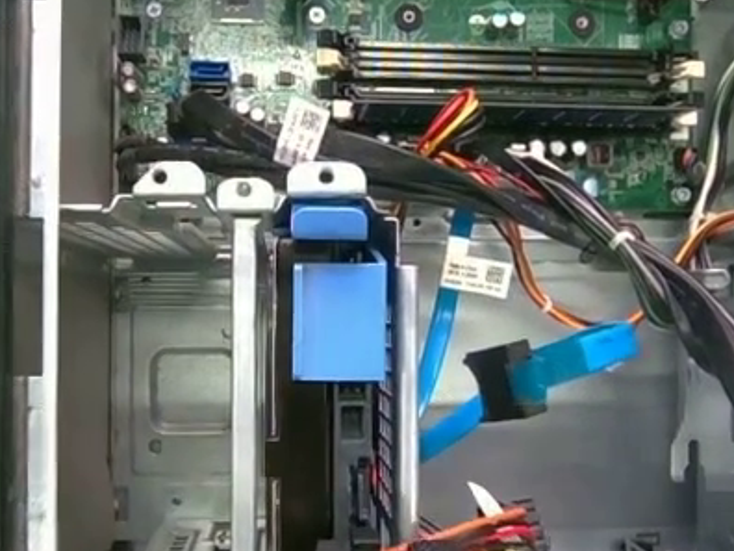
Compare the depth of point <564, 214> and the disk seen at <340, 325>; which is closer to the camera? The disk seen at <340, 325>
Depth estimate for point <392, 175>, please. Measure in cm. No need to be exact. 24 cm
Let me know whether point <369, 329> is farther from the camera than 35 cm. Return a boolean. False
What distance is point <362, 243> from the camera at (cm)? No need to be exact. 17 cm
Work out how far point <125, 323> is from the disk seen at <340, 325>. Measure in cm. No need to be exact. 17 cm
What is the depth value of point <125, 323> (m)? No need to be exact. 0.31 m
